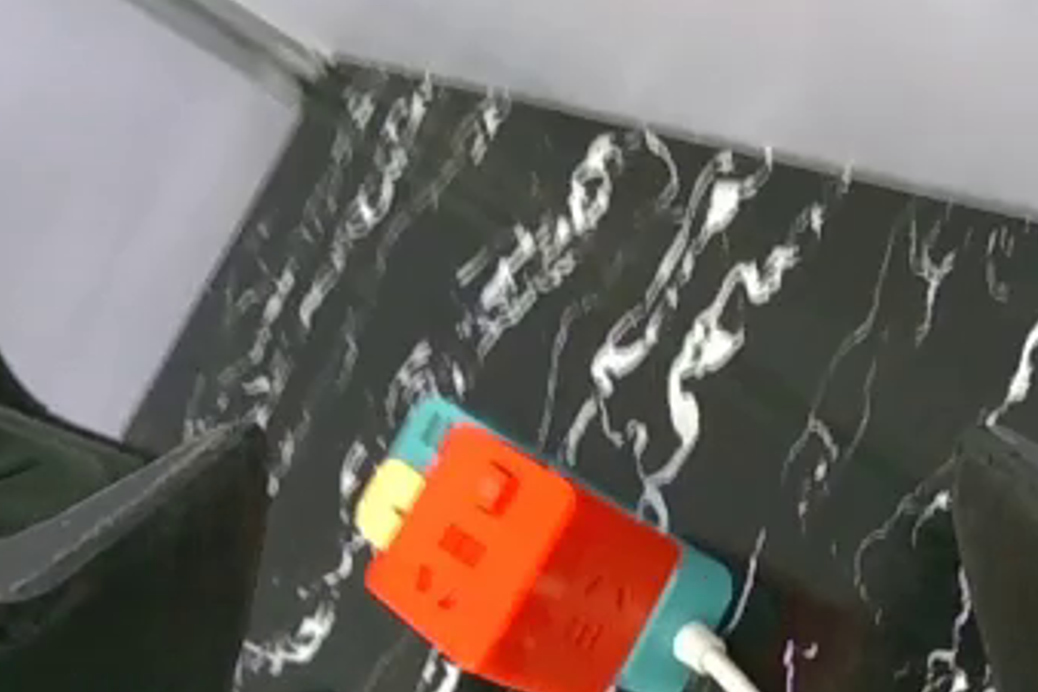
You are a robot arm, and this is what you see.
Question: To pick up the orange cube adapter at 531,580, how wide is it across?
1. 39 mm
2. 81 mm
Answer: 2

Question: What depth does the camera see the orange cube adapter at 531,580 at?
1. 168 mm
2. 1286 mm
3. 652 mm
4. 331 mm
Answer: 4

